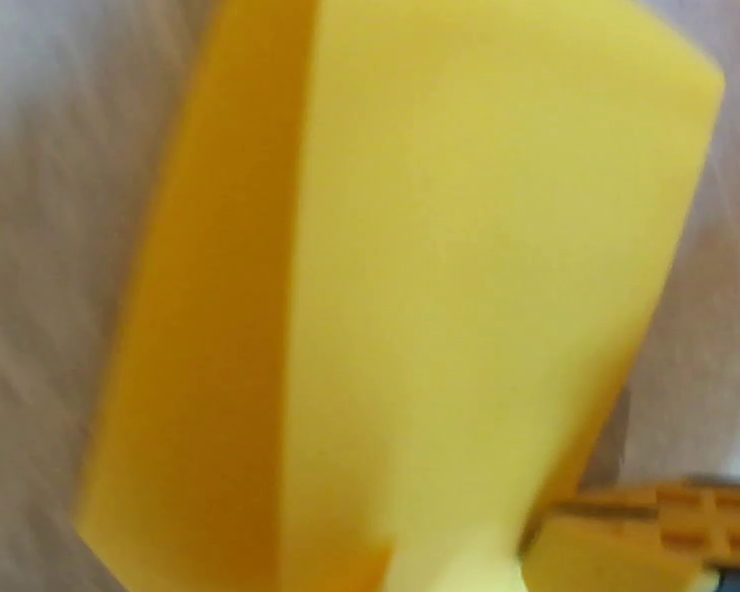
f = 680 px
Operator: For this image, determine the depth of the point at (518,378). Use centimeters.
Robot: 11.1 cm.
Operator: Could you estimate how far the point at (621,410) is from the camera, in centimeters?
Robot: 13.7 cm.
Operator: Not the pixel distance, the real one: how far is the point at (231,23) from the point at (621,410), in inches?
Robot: 4.3 in.
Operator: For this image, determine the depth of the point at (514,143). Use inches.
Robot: 4.0 in.
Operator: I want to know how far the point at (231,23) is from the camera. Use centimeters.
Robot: 7.7 cm.
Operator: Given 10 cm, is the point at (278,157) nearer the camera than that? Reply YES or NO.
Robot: YES.
